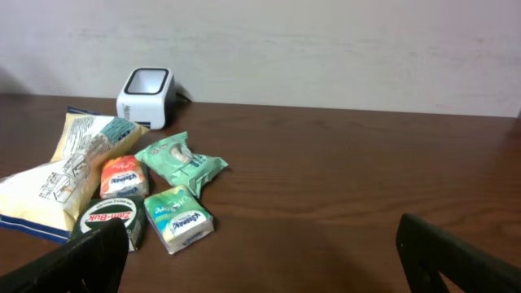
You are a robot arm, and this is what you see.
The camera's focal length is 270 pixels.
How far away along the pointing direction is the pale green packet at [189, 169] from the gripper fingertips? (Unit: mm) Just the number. 222
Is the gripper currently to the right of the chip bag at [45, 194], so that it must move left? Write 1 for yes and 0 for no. 1
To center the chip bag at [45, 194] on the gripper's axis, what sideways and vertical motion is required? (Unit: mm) left: 231, then down: 95
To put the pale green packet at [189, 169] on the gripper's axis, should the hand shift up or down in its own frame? down
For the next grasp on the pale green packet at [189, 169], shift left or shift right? left
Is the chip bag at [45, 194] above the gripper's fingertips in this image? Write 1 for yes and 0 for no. 1
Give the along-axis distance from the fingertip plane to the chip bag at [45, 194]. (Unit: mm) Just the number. 163
